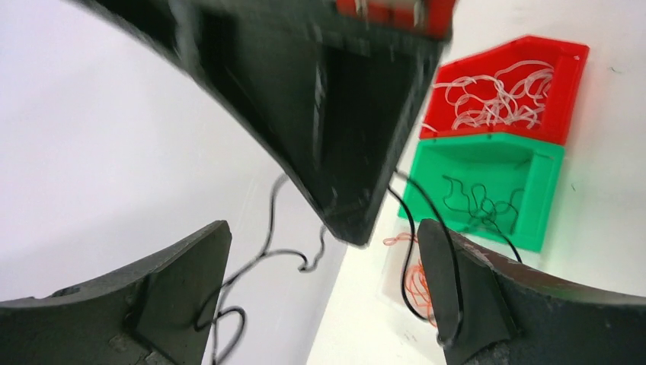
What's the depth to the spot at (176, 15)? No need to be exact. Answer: 8 centimetres
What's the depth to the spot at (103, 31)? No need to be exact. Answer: 51 centimetres
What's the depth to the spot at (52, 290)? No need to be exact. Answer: 53 centimetres
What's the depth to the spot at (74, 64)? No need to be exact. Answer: 50 centimetres
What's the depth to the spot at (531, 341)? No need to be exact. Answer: 7 centimetres
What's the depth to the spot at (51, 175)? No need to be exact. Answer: 51 centimetres
